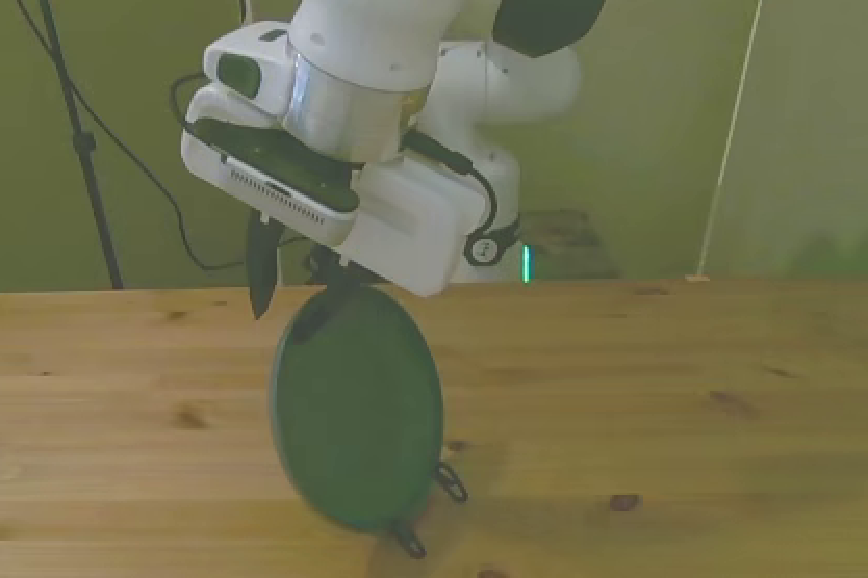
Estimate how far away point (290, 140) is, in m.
0.491
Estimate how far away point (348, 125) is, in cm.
45.2
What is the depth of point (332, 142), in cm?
46.1
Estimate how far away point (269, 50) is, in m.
0.469
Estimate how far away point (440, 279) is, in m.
0.508
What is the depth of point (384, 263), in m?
0.518
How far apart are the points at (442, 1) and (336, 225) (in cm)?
15.5
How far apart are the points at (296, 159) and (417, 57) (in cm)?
10.7
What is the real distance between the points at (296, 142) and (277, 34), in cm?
6.9
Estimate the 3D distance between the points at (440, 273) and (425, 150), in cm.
7.6
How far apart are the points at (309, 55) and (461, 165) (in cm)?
10.7
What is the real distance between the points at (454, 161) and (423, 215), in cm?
3.6
